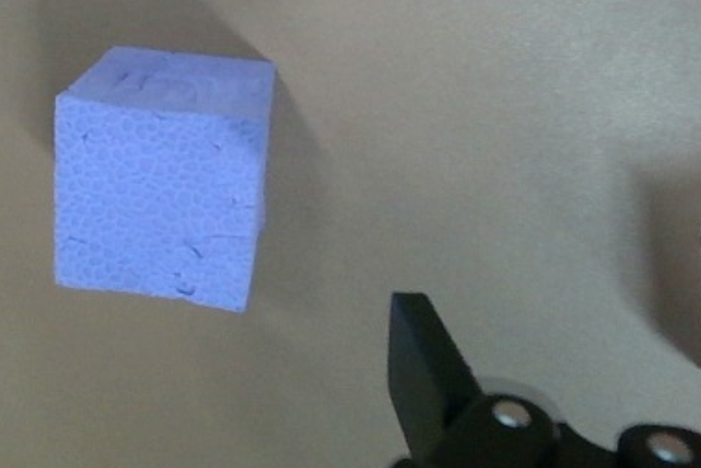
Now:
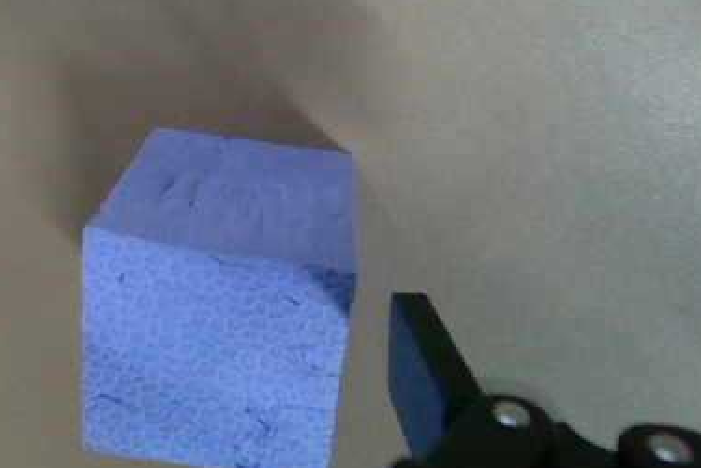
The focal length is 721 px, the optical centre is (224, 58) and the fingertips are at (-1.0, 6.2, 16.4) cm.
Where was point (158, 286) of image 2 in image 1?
[114, 141]
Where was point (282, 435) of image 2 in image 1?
[212, 261]
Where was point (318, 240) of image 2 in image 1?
[238, 106]
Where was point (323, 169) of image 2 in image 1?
[248, 70]
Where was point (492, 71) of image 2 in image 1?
out of view
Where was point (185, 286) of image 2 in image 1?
[134, 139]
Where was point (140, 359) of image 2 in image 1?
[100, 203]
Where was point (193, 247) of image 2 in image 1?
[140, 108]
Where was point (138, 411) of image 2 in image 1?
[99, 248]
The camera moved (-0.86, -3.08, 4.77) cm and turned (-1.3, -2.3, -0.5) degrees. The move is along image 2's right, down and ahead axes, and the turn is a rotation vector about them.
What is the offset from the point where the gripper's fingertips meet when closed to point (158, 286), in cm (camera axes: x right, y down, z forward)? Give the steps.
Same point in image 1: (114, 141)
Lens distortion: small
Without the rotation = (114, 141) rotated by (1.3, 2.3, 0.5) degrees = (143, 123)
Disparity in y = 123 - 286 = -163 px
Pixels from centre = 123 - 58 = 65 px
Depth = (focal length · move down - pixels from centre · move ahead) / disparity = (721 · (-3.08) - 65 · 4.77) / (-163) = (-2220.68 - 310.05) / (-163) = -2530.73 / (-163) = 15.5 cm
Right of the camera = (x - centre x) · depth / focal length = (158 - 224) · 15.5 / 721 = -1.4 cm
Down from the camera = (y - centre y) · depth / focal length = (286 - 58) · 15.5 / 721 = 4.9 cm
Offset = (right, down, depth) - fingertips = (-1.4, 4.9, 15.5) - (-1.0, 6.2, 16.4) = (-0.4, -1.3, -0.9) cm
Between the fingers? maybe
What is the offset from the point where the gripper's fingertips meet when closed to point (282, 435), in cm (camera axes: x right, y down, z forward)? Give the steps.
Same point in image 1: (212, 261)
Lens distortion: small
Without the rotation = (212, 261) rotated by (1.3, 2.3, 0.5) degrees = (239, 243)
Disparity in y = 243 - 435 = -192 px
Pixels from centre = 243 - 58 = 185 px
Depth = (focal length · move down - pixels from centre · move ahead) / disparity = (721 · (-3.08) - 185 · 4.77) / (-192) = (-2220.68 - 882.45) / (-192) = -3103.13 / (-192) = 16.2 cm
Right of the camera = (x - centre x) · depth / focal length = (282 - 224) · 16.2 / 721 = 1.3 cm
Down from the camera = (y - centre y) · depth / focal length = (435 - 58) · 16.2 / 721 = 8.5 cm
Offset = (right, down, depth) - fingertips = (1.3, 8.5, 16.2) - (-1.0, 6.2, 16.4) = (2.3, 2.3, -0.2) cm
Between the fingers? no
